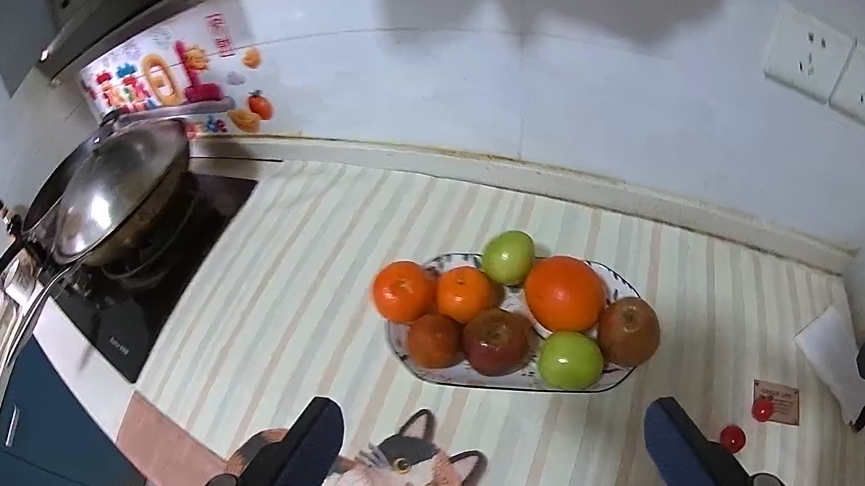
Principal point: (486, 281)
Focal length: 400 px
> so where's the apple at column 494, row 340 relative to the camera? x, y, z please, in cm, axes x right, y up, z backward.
(0.3, -4.9, -36.4)
